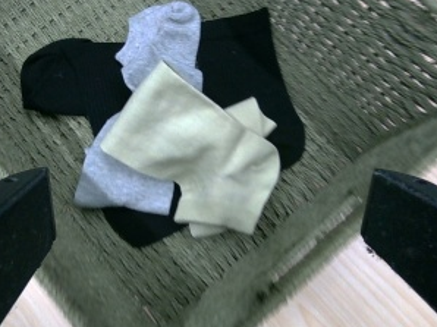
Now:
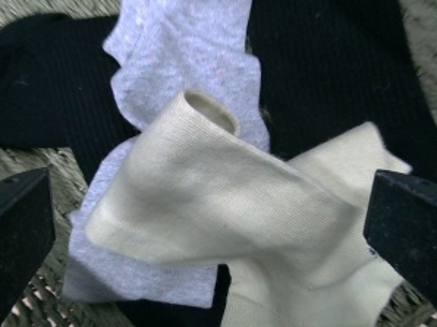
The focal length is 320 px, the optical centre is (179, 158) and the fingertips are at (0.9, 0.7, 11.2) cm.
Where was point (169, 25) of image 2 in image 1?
[153, 48]
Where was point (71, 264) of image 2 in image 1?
[82, 178]
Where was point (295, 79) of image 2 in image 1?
[221, 84]
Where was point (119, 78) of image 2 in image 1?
[125, 68]
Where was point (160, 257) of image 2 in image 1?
[141, 162]
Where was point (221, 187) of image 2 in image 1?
[177, 112]
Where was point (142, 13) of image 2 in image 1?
[139, 41]
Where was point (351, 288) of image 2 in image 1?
[246, 185]
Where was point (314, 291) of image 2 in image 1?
[225, 178]
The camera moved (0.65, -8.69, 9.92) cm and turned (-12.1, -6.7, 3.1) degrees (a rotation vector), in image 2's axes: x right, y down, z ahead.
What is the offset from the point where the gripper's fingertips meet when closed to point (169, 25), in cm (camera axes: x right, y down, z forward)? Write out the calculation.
Match in image 1: (153, 48)
Lens distortion: small
Without the rotation = (153, 48) rotated by (12.1, 6.7, -3.1) degrees = (181, -33)
Shift in y = -33 - 25 = -58 px
Pixels from centre = -33 - 158 = -191 px
Depth = (focal length · move down - pixels from centre · move ahead) / shift = (320 · (-8.69) - (-191) · 9.92) / (-58) = (-2780.8 - (-1894.72)) / (-58) = -886.08 / (-58) = 15.3 cm
Right of the camera = (x - centre x) · depth / focal length = (169 - 179) · 15.3 / 320 = -0.5 cm
Down from the camera = (y - centre y) · depth / focal length = (25 - 158) · 15.3 / 320 = -6.4 cm
From the fingertips = (right, down, depth) - fingertips = (-0.5, -6.4, 15.3) - (0.9, 0.7, 11.2) = (-1.4, -7.1, 4.1) cm
Between the fingers? no
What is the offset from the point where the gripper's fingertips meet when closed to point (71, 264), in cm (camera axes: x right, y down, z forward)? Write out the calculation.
Match in image 1: (82, 178)
Lens distortion: small
Without the rotation = (82, 178) rotated by (12.1, 6.7, -3.1) degrees = (121, 115)
Shift in y = 115 - 264 = -149 px
Pixels from centre = 115 - 158 = -43 px
Depth = (focal length · move down - pixels from centre · move ahead) / shift = (320 · (-8.69) - (-43) · 9.92) / (-149) = (-2780.8 - (-426.56)) / (-149) = -2354.24 / (-149) = 15.8 cm
Right of the camera = (x - centre x) · depth / focal length = (71 - 179) · 15.8 / 320 = -5.3 cm
Down from the camera = (y - centre y) · depth / focal length = (264 - 158) · 15.8 / 320 = 5.2 cm
From the fingertips = (right, down, depth) - fingertips = (-5.3, 5.2, 15.8) - (0.9, 0.7, 11.2) = (-6.2, 4.5, 4.6) cm
Between the fingers? no
